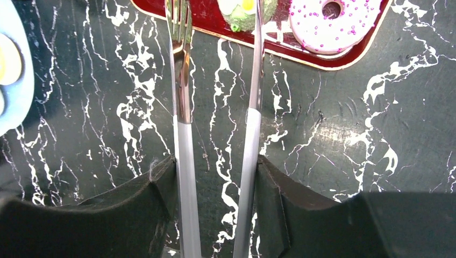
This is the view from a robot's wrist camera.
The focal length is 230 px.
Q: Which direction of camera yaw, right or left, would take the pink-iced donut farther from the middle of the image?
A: Left
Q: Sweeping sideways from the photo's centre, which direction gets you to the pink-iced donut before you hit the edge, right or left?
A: Right
